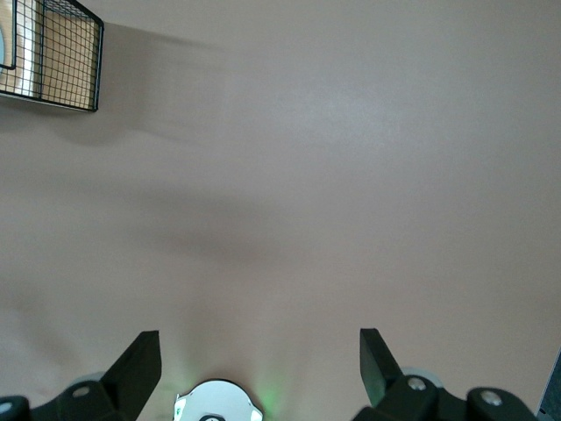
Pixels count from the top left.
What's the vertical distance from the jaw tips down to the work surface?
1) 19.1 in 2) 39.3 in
1
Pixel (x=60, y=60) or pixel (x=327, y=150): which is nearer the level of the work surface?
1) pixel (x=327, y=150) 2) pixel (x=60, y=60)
1
